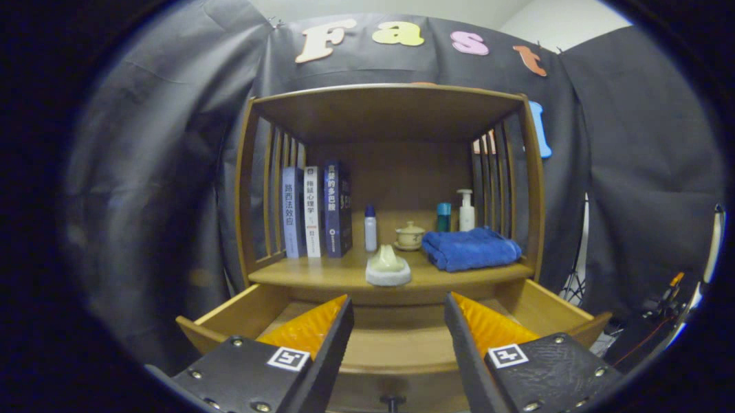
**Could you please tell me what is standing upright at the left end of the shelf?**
Those are books standing side by side.

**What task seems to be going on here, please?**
Organizing items in a wooden cabinet

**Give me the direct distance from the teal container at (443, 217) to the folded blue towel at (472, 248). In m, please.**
0.214

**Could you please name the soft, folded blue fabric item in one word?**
Towel

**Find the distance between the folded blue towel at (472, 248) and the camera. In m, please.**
0.376

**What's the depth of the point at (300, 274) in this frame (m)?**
0.402

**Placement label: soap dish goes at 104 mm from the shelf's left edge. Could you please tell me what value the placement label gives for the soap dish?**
The label gives 104 mm from the shelf's left edge.

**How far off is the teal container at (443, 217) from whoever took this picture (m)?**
0.582

